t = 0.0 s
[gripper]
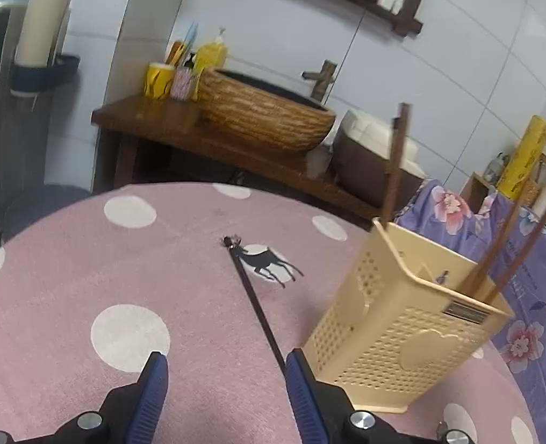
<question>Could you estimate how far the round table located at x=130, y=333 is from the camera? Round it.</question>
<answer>About 0.24 m</answer>
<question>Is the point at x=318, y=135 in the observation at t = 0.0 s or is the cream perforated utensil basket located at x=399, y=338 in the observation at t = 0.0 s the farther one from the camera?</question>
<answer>The point at x=318, y=135 in the observation at t = 0.0 s</answer>
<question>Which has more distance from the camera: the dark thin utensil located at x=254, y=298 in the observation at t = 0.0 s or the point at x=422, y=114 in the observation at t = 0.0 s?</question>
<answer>The point at x=422, y=114 in the observation at t = 0.0 s</answer>
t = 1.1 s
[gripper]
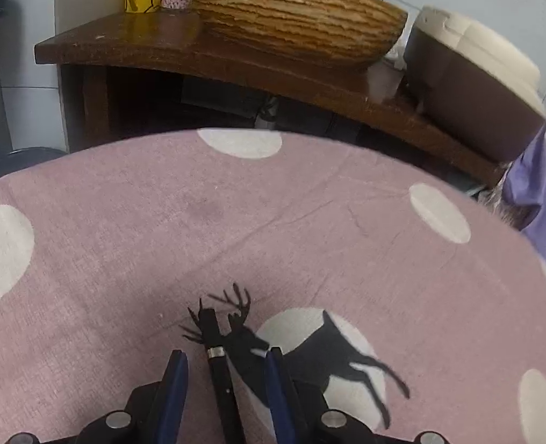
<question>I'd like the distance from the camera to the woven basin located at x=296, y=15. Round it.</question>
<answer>About 0.39 m</answer>
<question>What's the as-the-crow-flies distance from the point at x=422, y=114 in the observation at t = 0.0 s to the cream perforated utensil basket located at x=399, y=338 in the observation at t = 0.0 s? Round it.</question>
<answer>About 1.15 m</answer>
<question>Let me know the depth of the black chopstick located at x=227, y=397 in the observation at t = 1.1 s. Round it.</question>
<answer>About 0.11 m</answer>
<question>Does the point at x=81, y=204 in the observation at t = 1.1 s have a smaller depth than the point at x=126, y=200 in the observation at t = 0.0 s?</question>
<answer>Yes</answer>
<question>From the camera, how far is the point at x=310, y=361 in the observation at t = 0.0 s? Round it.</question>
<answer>About 0.26 m</answer>
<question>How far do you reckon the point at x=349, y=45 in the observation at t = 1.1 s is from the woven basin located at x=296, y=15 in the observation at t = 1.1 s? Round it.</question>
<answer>About 0.09 m</answer>
